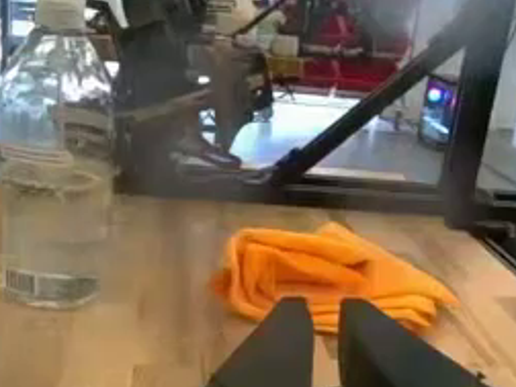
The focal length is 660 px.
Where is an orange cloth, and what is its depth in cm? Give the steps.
Position in the image: (326, 267)
Edges: (211, 278), (435, 278)
Apparent size = 435 - 211 = 224 px
Actual size ≈ 18.6 cm
Depth = focal length * actual size / apparent size = 660 * 18.6 / 224 = 54.8 cm
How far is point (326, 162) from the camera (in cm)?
83.9
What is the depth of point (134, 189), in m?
0.77
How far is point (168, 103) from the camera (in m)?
0.59
